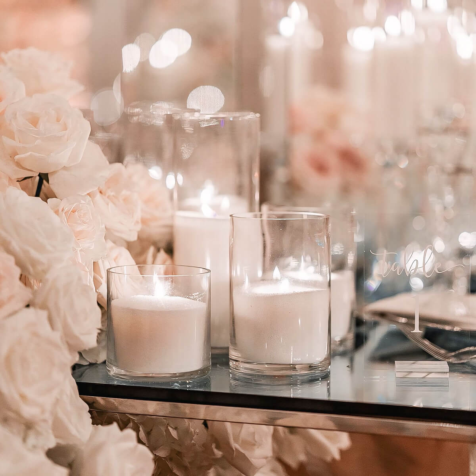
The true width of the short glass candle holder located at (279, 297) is 9 cm.
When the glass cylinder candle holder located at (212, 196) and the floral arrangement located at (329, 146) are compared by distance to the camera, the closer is the glass cylinder candle holder.
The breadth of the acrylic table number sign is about 11 cm.
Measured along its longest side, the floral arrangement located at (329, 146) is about 22 cm.
